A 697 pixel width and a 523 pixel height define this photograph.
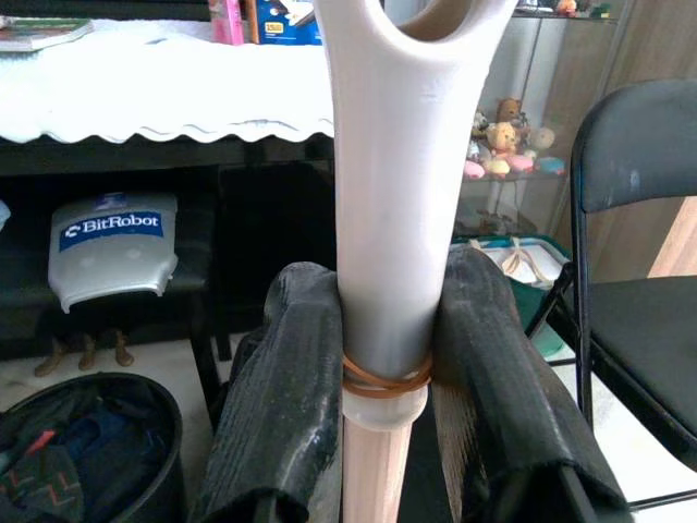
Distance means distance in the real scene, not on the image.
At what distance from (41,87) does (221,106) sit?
0.726 ft

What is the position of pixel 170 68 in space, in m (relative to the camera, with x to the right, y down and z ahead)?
(-0.240, -0.258, 0.583)

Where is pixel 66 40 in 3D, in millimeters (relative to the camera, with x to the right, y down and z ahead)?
(-392, -305, 605)

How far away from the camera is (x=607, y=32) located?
40.47 inches

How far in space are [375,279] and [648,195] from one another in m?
0.784

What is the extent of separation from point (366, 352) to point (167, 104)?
61.4cm

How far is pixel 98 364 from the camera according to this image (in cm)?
105.4

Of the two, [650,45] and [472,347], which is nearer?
[472,347]

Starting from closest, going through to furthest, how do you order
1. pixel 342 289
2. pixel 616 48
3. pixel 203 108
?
1. pixel 342 289
2. pixel 203 108
3. pixel 616 48

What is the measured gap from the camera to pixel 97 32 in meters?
0.672

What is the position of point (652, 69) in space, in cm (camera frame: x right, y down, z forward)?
(73.0, -46.7, 105.8)

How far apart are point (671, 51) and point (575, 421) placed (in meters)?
1.287

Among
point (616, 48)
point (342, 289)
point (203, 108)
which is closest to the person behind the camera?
point (342, 289)

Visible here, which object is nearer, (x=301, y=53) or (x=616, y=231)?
(x=301, y=53)

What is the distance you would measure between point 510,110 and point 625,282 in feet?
2.116

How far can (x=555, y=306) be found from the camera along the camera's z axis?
2.475ft

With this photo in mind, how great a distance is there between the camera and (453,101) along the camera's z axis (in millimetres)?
62

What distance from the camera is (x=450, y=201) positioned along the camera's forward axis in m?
0.072

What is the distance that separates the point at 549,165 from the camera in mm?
1197

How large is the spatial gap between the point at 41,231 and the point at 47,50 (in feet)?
1.004

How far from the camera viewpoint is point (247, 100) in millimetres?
613

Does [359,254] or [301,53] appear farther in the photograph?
[301,53]

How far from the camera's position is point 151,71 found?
0.579 metres
